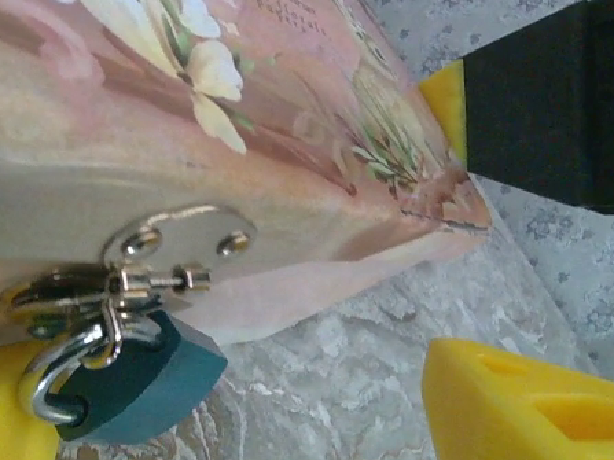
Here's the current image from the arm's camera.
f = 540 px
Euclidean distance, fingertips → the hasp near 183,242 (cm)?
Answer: 3.5 centimetres
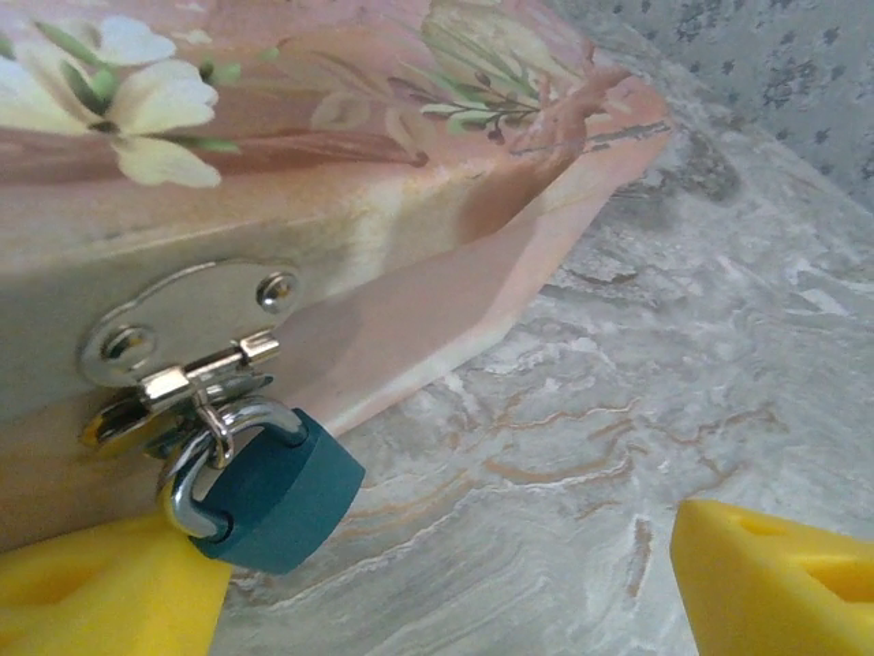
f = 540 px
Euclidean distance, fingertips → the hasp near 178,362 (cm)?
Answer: 5.4 centimetres
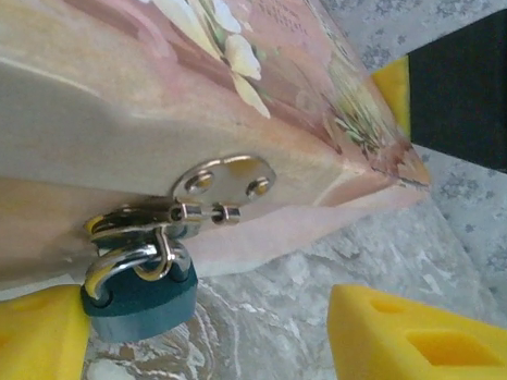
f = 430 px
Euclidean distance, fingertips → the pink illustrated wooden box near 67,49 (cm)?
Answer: 6.8 centimetres
